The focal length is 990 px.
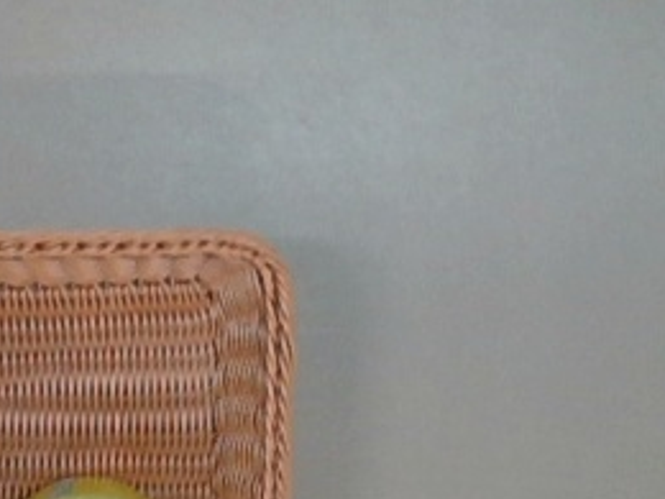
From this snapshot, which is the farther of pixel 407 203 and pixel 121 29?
pixel 407 203

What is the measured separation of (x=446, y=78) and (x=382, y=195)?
8.1cm

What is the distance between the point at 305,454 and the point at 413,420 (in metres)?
0.071

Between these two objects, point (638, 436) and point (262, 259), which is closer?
point (262, 259)

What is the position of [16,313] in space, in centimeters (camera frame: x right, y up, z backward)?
(-19.1, -3.9, -58.1)

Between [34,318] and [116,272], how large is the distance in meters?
0.060

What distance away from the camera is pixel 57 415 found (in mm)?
589

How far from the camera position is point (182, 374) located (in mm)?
602

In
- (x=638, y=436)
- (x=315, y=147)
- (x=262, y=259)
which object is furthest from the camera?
(x=638, y=436)

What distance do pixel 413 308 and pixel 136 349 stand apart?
17.4cm

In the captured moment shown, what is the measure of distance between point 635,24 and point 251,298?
292mm

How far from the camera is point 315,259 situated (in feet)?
2.026

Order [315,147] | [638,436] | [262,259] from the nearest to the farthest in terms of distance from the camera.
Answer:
1. [262,259]
2. [315,147]
3. [638,436]

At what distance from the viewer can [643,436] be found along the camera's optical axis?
0.663 metres

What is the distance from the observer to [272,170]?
60.9 cm

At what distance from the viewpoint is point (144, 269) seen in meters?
0.582

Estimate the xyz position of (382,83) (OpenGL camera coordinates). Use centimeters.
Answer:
(2.8, 10.0, -61.9)

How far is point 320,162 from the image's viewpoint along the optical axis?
615mm

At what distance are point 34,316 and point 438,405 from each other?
259 mm

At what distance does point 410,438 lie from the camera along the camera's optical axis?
63.5cm

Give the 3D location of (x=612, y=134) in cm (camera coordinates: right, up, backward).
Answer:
(17.0, 7.0, -64.8)

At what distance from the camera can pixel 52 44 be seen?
58.0 cm

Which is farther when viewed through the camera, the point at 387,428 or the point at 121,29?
the point at 387,428
